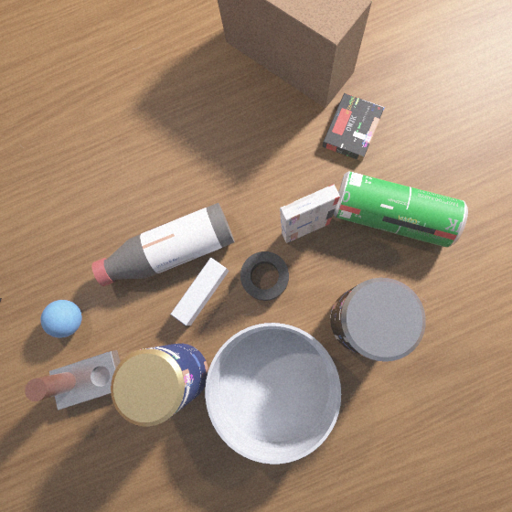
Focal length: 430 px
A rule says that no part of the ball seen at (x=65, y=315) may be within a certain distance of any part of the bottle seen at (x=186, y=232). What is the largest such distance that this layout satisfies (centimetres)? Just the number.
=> 4
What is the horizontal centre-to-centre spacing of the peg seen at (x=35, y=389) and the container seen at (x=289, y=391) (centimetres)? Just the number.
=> 23
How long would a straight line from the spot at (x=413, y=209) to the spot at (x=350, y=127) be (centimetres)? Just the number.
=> 13
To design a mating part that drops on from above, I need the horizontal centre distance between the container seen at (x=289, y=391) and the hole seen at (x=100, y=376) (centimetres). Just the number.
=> 19
